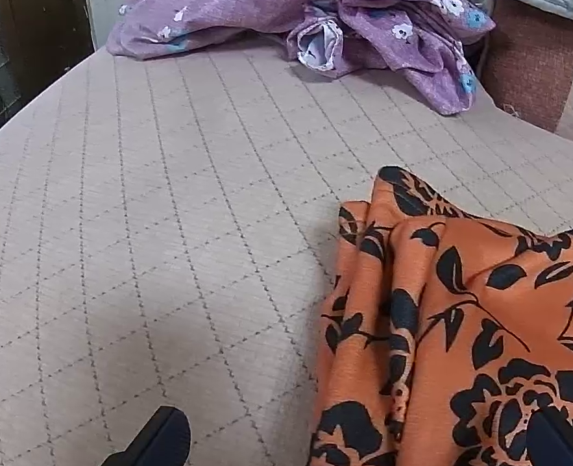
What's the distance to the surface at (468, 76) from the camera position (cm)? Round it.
Around 33 cm

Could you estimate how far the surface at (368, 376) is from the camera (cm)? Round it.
Around 13 cm

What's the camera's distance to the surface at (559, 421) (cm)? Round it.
Around 8 cm

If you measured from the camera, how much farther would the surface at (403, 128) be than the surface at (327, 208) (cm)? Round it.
Around 7 cm

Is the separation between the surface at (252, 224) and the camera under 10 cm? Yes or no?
No

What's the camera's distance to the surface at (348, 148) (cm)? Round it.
Around 30 cm

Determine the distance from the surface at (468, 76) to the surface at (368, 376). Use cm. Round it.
Around 32 cm

